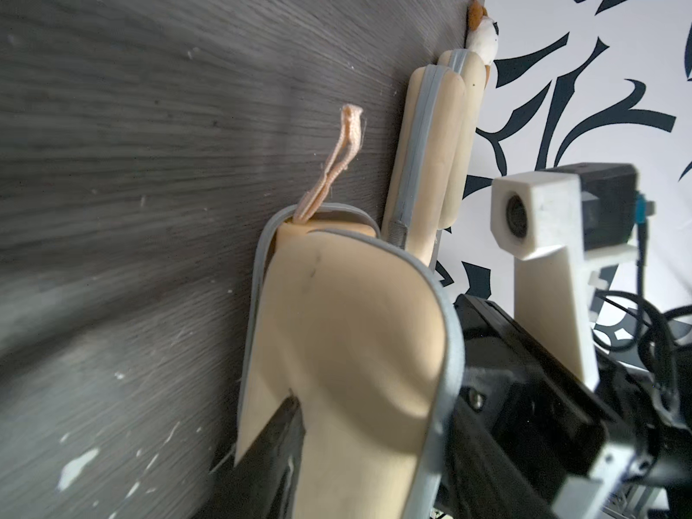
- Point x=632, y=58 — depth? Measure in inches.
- 15.4 in.
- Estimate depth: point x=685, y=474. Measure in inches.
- 4.8 in.
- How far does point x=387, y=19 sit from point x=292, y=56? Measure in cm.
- 10.3 cm.
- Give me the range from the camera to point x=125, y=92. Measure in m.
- 0.083 m.
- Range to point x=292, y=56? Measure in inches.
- 5.0 in.
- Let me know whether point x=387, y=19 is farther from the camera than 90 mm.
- Yes.
